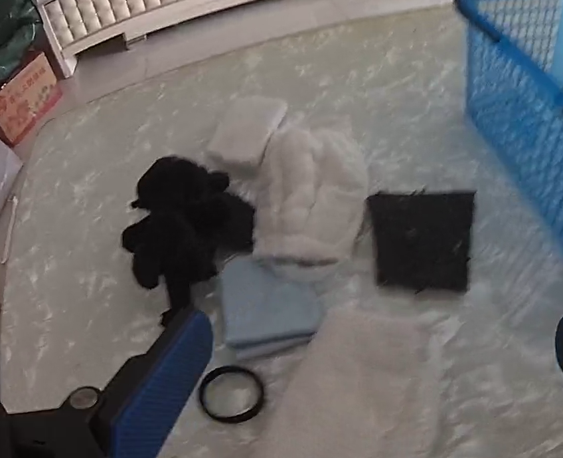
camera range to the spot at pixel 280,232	12in
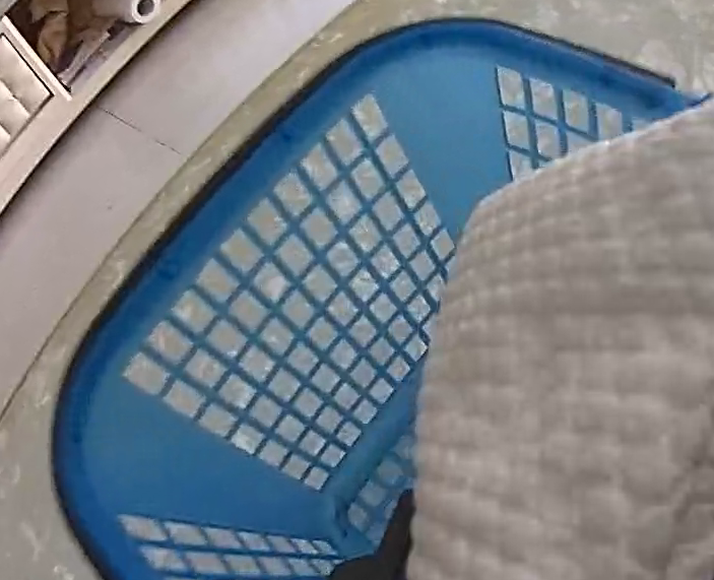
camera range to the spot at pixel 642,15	13in
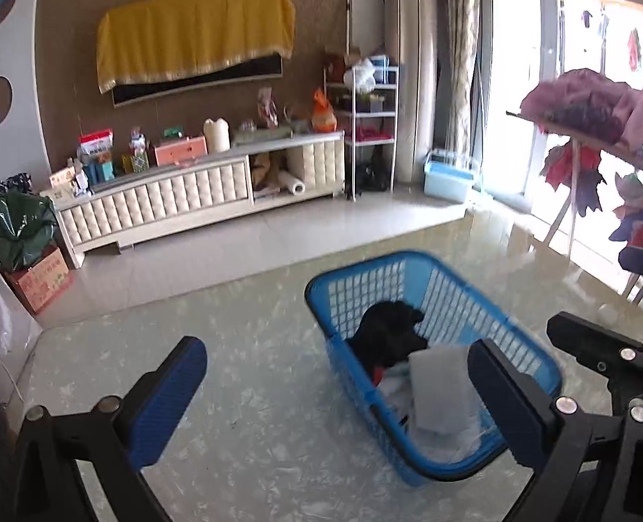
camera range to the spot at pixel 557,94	22in
